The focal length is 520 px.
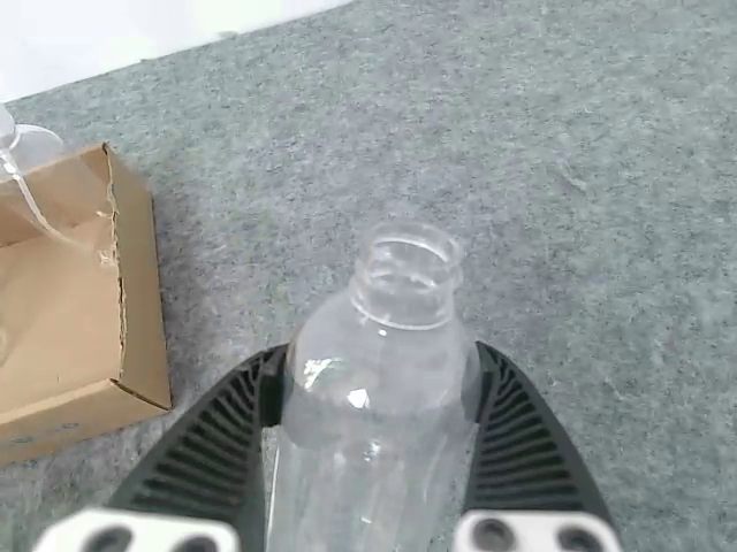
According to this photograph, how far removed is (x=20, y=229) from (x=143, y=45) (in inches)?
6.78

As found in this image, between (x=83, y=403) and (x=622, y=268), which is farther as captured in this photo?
(x=622, y=268)

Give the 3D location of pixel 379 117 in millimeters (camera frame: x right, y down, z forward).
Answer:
(0, -116, 377)

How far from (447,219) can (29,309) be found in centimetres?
27.0

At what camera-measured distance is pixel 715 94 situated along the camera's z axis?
342 millimetres

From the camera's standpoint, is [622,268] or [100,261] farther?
[100,261]

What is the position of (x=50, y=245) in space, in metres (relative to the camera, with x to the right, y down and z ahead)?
(-0.222, -0.021, 0.351)

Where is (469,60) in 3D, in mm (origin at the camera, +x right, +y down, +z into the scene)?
(68, -164, 395)

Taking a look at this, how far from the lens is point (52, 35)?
381mm

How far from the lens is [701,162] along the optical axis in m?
0.316

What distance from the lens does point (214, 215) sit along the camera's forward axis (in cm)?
35.2

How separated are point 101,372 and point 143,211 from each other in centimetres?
10.6

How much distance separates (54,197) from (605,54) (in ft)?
1.228

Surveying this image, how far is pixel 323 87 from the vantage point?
0.403 m

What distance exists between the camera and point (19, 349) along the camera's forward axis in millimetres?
316

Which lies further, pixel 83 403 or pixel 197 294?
pixel 197 294

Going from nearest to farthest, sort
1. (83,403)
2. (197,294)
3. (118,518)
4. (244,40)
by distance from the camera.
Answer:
(118,518)
(83,403)
(197,294)
(244,40)

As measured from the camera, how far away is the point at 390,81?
39.6cm

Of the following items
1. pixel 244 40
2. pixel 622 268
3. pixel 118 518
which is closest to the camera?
pixel 118 518

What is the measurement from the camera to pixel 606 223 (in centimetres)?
30.4

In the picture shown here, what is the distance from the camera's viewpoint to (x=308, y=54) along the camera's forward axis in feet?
1.401

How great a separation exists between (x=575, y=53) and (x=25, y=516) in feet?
1.472

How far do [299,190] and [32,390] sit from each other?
0.653 feet
